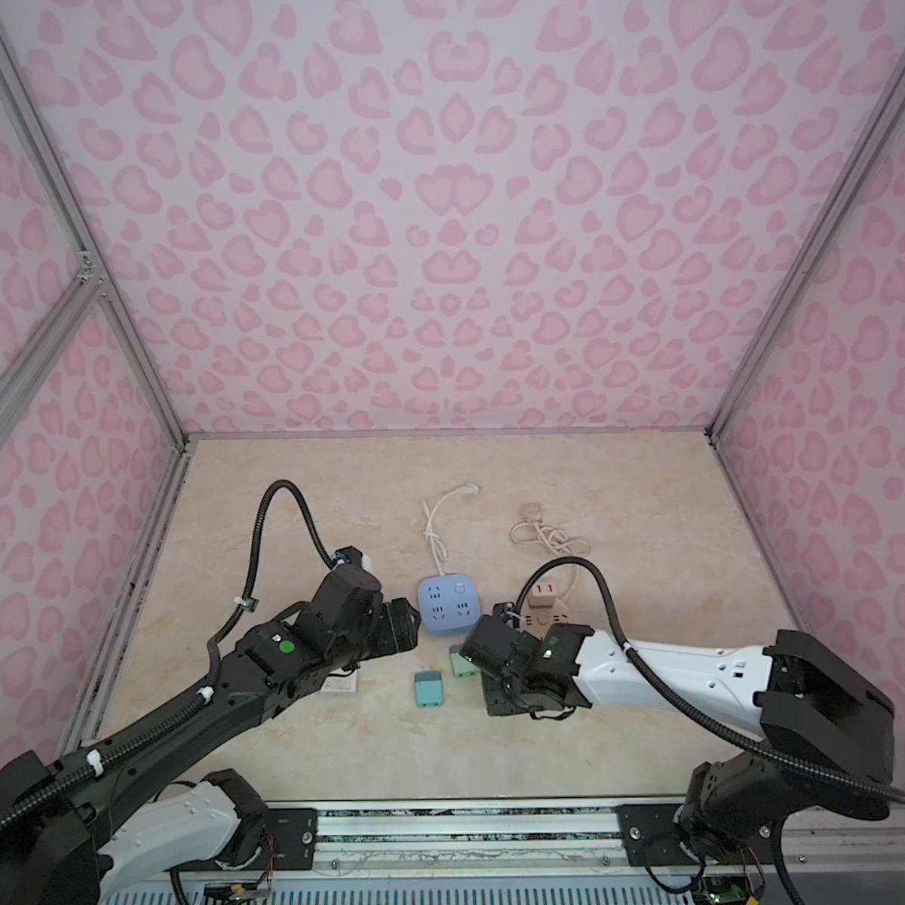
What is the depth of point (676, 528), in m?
1.075
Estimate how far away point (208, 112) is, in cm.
80.6
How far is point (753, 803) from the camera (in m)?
0.564
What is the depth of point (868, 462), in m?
0.875
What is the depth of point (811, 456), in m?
0.993
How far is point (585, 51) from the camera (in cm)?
75.6
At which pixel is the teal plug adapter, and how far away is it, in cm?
(430, 688), 86.2 cm
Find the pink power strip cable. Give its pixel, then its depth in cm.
(528, 521), 105.6 cm
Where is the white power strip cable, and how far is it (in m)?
(468, 489), 1.112 m
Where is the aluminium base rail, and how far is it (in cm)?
(498, 845), 75.1 cm
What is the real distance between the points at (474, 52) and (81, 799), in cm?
93.9
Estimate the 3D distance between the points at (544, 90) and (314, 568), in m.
0.832
